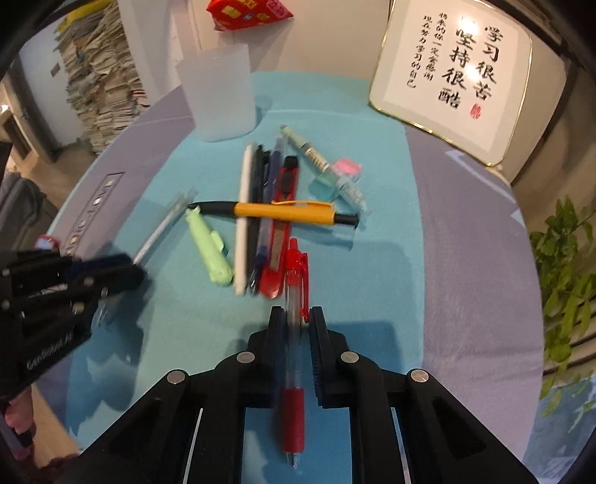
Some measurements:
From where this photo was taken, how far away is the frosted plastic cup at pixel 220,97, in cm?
17.0cm.
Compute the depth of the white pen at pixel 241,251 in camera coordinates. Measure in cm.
14.3cm.
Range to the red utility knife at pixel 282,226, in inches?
5.9in.
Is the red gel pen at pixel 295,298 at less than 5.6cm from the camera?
No.
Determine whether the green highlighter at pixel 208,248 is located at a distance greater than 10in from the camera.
No.
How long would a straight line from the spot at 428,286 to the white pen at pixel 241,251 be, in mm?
125mm.
